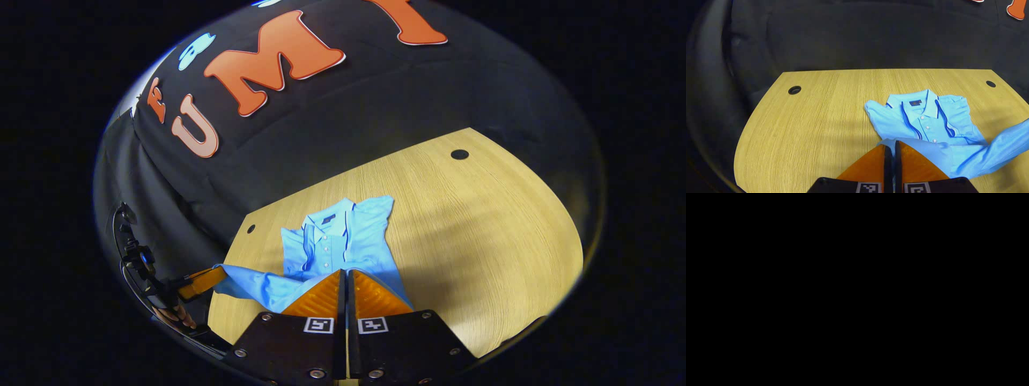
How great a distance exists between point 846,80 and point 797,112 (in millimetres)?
234

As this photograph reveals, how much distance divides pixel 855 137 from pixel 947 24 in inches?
21.01

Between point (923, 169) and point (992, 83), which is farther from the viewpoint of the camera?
point (992, 83)

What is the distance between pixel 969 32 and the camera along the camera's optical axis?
1.226 feet

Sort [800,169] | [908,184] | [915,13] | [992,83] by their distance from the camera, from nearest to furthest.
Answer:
[908,184], [800,169], [915,13], [992,83]

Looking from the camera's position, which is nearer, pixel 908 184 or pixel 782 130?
pixel 908 184

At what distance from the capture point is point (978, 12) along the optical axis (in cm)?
28.9

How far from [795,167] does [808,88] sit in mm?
336

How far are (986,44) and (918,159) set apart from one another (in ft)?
2.202

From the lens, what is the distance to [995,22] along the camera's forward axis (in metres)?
0.288

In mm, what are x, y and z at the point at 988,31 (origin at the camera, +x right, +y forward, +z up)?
(535, 338, 304)

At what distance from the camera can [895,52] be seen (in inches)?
20.47

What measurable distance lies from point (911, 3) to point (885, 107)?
404 millimetres

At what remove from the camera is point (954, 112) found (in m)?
0.345

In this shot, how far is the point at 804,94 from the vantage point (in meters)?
0.502

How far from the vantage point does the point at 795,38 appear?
51.4cm

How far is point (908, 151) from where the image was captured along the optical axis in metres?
0.119

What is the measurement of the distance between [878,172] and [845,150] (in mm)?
248

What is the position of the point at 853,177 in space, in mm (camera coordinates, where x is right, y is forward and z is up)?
(-7, 88, -67)

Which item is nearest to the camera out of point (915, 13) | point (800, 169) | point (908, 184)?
point (908, 184)

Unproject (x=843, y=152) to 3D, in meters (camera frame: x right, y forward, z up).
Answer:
(-0.041, 0.317, -0.152)

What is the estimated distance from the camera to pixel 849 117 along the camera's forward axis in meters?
0.404
